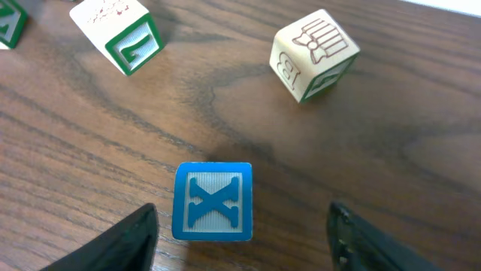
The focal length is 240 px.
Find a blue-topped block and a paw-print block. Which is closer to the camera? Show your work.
Blue-topped block: at (213, 189), depth ≈ 9.3 cm
Paw-print block: at (114, 22), depth ≈ 12.1 cm
Depths: 9.3 < 12.1
Closer: blue-topped block
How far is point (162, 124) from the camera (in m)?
0.14
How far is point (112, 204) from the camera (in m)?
0.12
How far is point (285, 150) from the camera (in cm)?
13.1
